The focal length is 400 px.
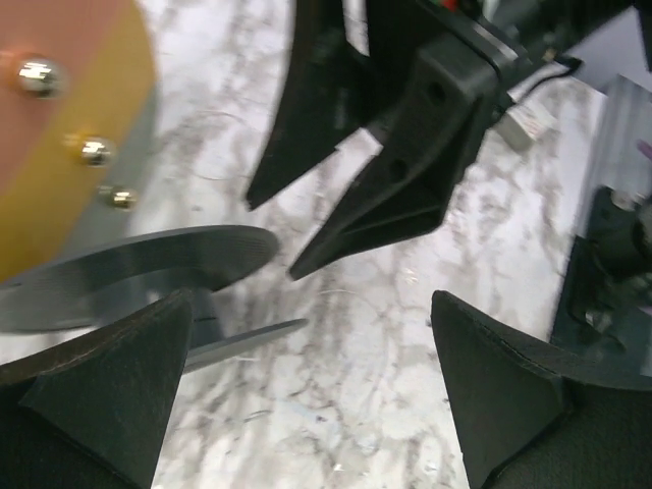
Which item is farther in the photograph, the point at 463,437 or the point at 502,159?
the point at 502,159

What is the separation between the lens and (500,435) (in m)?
0.09

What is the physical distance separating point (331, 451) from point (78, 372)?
34.4 cm

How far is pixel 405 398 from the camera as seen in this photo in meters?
0.41

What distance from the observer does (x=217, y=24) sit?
19.13 inches

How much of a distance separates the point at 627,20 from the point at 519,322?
454mm

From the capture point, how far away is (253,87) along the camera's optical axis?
47.2cm

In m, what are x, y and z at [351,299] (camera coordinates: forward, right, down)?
(0.424, 0.024, 0.053)

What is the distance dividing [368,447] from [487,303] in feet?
0.68

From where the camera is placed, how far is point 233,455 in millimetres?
358

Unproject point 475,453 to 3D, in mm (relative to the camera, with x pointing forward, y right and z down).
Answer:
(106, 39, 55)

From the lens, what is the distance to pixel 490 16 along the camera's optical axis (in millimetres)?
147

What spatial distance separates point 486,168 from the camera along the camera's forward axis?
514 millimetres

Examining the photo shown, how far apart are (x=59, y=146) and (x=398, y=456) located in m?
0.39

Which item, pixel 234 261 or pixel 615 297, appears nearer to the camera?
pixel 234 261

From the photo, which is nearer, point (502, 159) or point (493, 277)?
point (493, 277)

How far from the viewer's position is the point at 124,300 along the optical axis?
241mm

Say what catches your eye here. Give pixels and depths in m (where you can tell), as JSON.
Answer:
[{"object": "spool flange", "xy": [143, 267], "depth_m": 0.232}, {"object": "faint cable strand", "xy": [338, 291]}]
